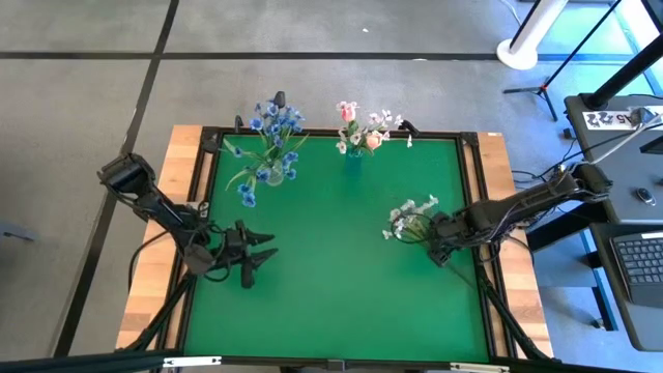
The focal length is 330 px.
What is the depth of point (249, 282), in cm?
82.0
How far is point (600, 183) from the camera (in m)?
0.71
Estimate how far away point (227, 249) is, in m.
0.81
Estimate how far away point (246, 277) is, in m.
0.81
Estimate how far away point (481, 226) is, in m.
0.75
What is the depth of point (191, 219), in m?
0.91
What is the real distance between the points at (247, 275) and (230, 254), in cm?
6.8
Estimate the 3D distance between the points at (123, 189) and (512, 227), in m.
0.96
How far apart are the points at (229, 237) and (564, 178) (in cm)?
77.2
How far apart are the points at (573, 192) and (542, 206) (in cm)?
13.0
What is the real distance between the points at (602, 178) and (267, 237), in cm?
80.4
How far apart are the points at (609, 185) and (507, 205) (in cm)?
21.4
